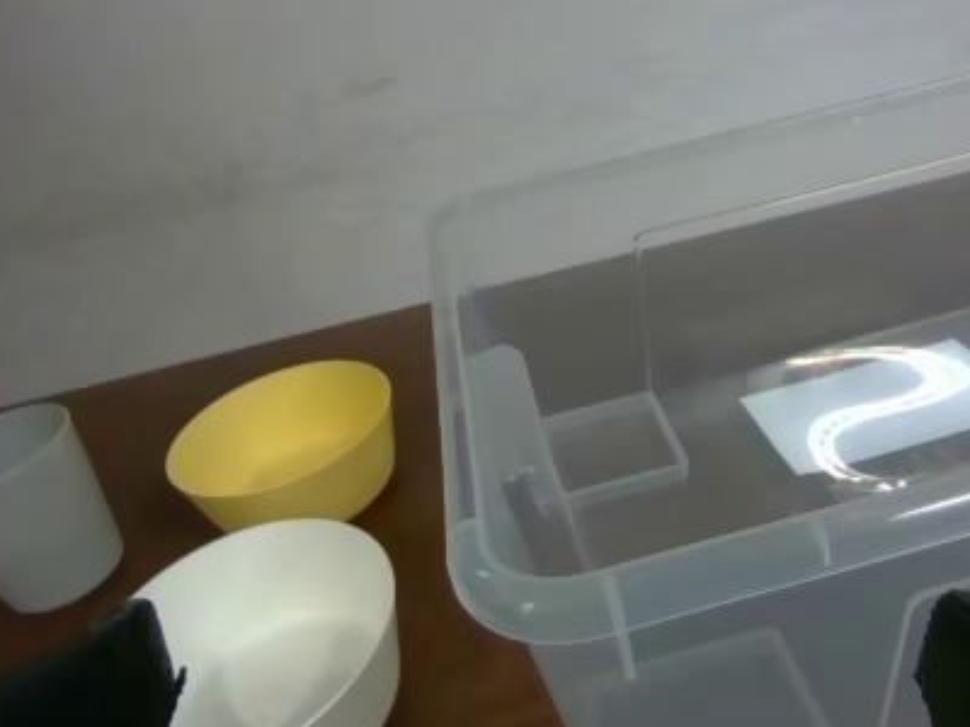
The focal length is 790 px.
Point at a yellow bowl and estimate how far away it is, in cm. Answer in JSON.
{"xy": [287, 447], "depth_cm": 44.7}
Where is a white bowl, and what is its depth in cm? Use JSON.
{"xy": [275, 604], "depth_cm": 33.9}
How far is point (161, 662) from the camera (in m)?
0.095
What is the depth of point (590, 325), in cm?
41.6
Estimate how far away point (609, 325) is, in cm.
41.8
